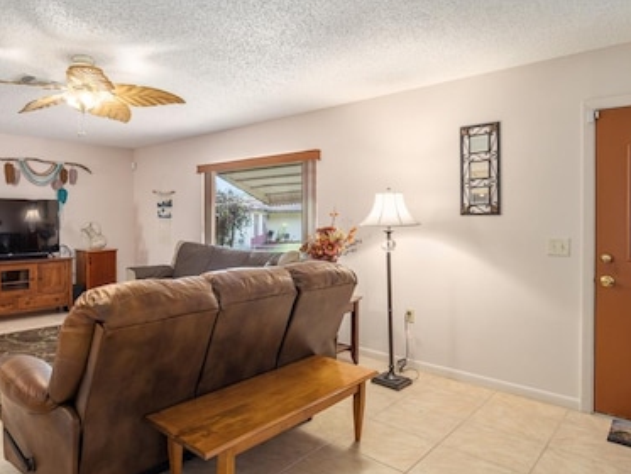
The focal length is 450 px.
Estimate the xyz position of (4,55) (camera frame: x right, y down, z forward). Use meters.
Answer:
(-2.11, -1.24, 2.69)

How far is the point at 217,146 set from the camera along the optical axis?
18.6 ft

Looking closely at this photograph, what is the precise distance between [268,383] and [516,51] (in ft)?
8.99

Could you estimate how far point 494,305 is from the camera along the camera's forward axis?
12.5 feet

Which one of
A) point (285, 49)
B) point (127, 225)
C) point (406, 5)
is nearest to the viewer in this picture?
point (406, 5)

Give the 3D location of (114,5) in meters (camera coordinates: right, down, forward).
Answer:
(-1.08, -1.24, 2.23)

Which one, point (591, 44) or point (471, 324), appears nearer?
point (591, 44)

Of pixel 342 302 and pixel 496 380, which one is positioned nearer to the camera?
pixel 342 302

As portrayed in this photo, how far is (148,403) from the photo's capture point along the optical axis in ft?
6.47

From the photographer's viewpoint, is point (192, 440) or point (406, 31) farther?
point (406, 31)

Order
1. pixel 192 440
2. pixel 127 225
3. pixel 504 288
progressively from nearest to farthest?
pixel 192 440, pixel 504 288, pixel 127 225

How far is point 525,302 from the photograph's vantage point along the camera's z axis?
12.1ft

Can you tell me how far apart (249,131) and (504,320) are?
328 centimetres

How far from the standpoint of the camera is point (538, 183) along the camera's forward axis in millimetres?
3627

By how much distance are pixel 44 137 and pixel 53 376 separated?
5.09m

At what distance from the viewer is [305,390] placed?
2.36 m

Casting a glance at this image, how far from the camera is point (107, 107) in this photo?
9.99 ft

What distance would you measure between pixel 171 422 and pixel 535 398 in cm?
280

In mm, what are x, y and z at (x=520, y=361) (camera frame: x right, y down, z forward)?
(1439, 907, 3723)

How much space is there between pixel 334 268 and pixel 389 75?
176cm

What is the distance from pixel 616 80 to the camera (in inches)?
132

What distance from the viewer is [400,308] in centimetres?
427

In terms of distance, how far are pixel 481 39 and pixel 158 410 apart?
2910 millimetres
